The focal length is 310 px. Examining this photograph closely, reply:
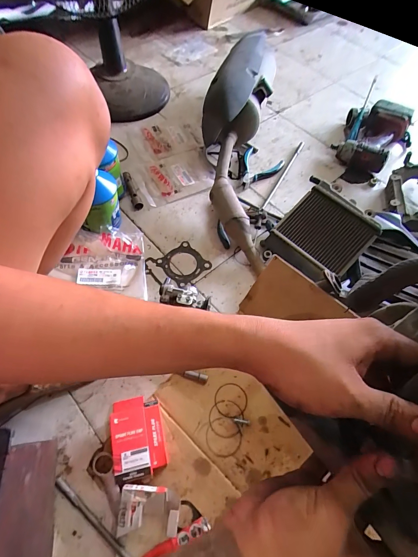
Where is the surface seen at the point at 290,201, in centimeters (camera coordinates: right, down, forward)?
(21.5, -20.5, 81.5)

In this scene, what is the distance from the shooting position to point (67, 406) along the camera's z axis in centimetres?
52.4

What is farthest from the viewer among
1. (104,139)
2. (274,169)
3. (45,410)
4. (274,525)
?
(274,169)

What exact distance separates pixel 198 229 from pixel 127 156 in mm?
322

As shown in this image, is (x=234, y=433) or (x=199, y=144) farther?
(x=199, y=144)

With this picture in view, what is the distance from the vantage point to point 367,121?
3.161 feet

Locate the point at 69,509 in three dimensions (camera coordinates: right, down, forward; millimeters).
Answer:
(-207, 343, 456)

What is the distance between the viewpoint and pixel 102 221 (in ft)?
2.149

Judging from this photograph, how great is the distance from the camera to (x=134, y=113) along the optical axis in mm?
935

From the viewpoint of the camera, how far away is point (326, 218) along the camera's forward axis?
683mm

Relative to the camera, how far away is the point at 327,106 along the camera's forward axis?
1.047 m

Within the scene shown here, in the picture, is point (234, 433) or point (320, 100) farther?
point (320, 100)

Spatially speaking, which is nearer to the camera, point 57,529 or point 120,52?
point 57,529

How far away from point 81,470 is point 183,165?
2.279 ft

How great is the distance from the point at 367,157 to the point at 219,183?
1.471 feet

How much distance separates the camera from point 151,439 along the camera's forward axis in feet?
1.559

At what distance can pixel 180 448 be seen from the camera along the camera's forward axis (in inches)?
19.61

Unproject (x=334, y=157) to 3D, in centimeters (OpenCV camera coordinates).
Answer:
(36.8, -35.4, 90.0)

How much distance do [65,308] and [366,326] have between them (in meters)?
0.215

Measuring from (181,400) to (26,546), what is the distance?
0.260 metres

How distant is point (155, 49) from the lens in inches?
43.10

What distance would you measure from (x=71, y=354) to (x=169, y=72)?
1118mm

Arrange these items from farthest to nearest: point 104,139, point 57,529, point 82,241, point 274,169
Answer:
1. point 274,169
2. point 82,241
3. point 57,529
4. point 104,139
